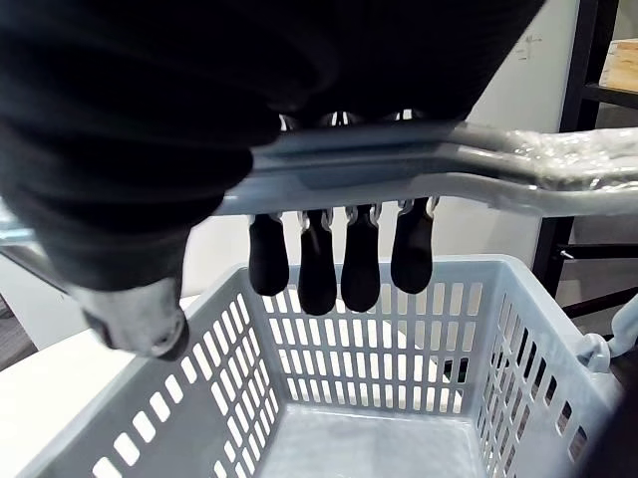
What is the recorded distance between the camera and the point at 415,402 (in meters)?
0.312

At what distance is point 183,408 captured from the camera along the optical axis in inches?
8.34

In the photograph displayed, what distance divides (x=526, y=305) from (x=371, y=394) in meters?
0.179

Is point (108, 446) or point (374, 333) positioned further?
point (374, 333)

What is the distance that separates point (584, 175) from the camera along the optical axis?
61 millimetres

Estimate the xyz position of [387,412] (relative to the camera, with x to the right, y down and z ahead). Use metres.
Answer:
(0.080, 0.171, 0.317)

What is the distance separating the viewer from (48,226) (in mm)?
56

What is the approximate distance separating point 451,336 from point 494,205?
9.42 inches

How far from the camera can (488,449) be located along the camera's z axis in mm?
250

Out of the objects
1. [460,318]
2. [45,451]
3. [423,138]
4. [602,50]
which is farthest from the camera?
[602,50]

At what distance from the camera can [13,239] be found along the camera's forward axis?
75 millimetres

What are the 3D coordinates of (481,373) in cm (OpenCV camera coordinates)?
(15.1, 10.9, 26.5)

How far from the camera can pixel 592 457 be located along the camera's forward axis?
0.128 metres

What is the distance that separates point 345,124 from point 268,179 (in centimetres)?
2.1

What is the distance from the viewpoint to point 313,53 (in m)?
0.051

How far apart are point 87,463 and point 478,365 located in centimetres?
28.7

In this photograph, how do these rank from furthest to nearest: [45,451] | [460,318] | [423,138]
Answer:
[460,318] → [45,451] → [423,138]

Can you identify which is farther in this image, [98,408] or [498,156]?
[98,408]

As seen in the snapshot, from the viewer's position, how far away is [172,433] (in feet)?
0.654

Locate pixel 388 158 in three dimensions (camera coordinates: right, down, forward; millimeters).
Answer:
(17, -20, 65)

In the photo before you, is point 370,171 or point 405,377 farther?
point 405,377

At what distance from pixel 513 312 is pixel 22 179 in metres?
0.257
